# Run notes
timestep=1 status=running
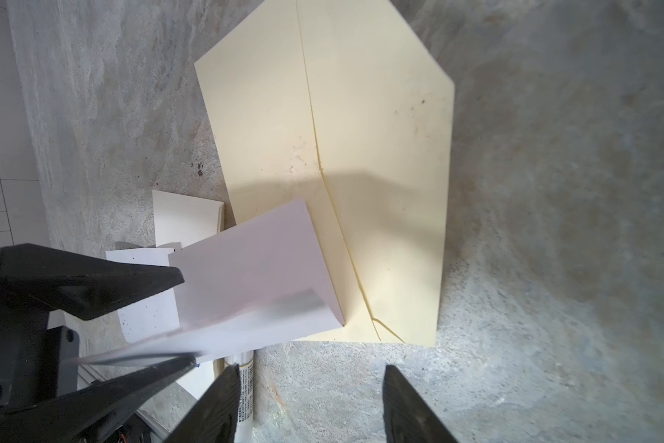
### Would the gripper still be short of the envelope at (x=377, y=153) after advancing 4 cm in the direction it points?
yes

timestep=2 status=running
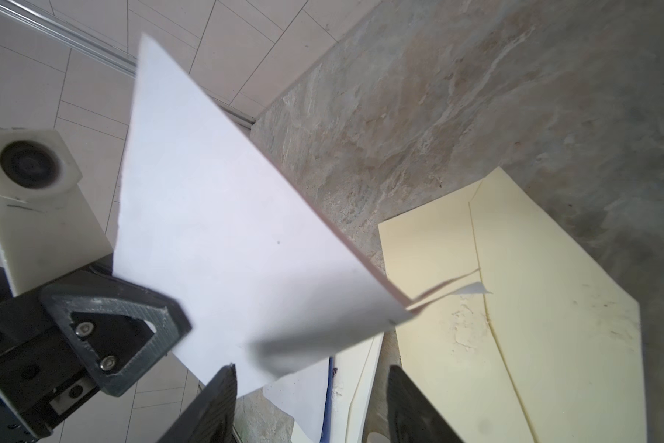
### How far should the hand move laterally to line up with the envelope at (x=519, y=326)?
It comes to 16.0 cm to the right.

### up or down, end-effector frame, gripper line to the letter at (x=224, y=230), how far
I'd say 5.5 cm up.

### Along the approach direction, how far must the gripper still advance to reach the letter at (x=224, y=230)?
The letter at (x=224, y=230): 0.9 cm.

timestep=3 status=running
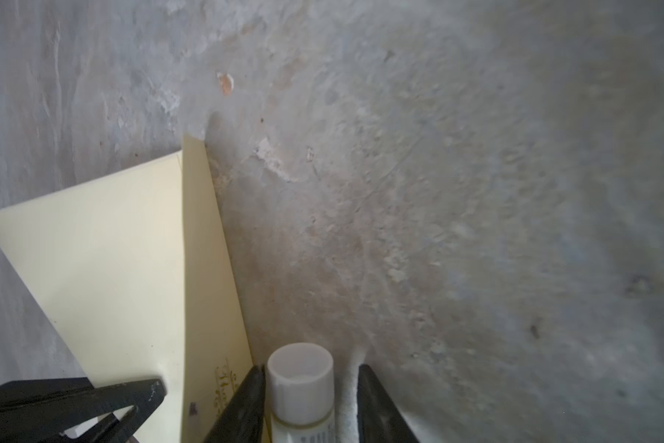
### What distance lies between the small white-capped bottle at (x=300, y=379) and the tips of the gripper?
Around 1.4 cm, I'd say.

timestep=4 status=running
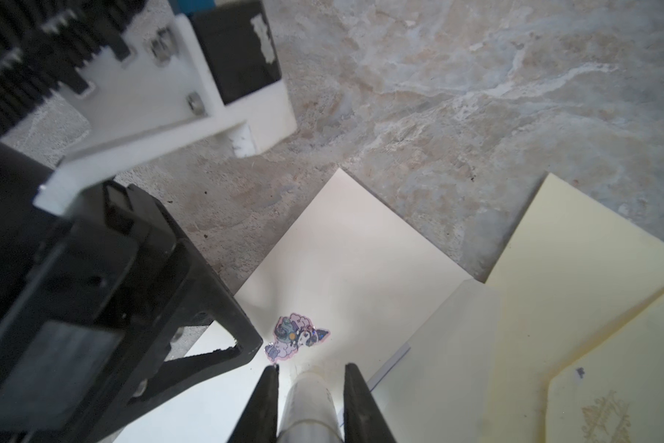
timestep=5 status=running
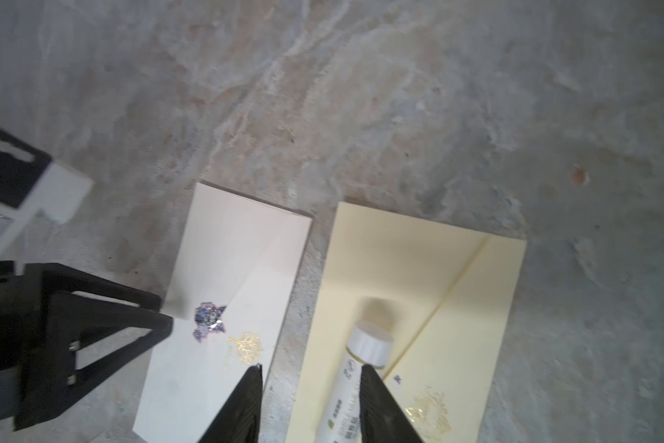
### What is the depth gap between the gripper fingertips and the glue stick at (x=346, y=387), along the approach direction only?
3.2 cm or so.

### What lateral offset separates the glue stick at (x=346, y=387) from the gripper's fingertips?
2.6 cm to the right, more or less.

